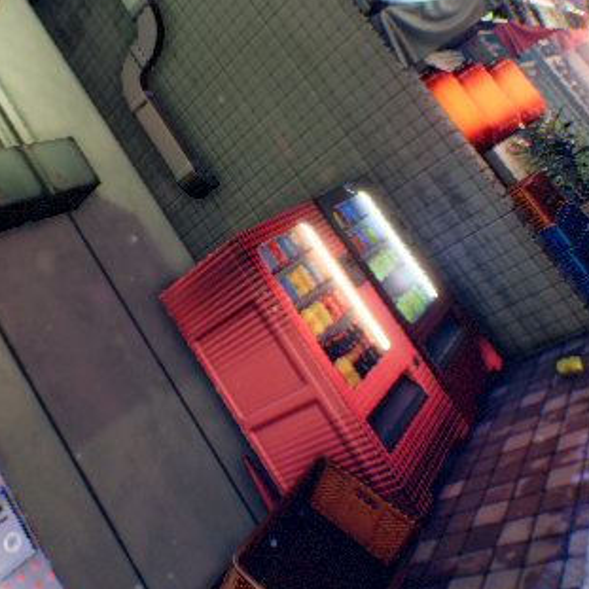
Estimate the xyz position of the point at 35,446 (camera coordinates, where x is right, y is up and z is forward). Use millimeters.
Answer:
(-1467, -842, 3366)

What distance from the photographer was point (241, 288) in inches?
160

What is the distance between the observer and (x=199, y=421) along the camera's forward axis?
4293 millimetres

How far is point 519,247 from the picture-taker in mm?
5482

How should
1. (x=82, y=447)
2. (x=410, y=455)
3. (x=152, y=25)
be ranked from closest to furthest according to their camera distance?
(x=82, y=447)
(x=410, y=455)
(x=152, y=25)

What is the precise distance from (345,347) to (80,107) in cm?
291

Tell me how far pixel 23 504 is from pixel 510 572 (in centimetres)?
240

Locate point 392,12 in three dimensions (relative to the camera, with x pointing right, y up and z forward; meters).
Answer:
(0.86, 2.53, 5.30)

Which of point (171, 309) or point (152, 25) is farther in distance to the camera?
point (152, 25)

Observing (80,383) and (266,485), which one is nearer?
(80,383)

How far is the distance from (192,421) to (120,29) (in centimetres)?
484

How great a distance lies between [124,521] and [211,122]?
4.33m

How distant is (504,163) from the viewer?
27.5 ft

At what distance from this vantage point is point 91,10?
6725mm

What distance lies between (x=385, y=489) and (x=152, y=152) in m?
4.72

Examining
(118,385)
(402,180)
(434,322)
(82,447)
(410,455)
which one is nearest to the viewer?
(82,447)

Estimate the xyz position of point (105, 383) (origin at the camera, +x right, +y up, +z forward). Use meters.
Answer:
(-1.23, -0.56, 3.86)

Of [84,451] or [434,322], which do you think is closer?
[84,451]

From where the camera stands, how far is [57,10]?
6975mm

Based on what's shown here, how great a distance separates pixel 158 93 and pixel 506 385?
15.3 feet

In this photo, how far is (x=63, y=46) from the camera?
23.4 ft

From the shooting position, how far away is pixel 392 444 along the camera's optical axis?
4.15 metres

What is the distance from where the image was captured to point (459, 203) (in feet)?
18.3
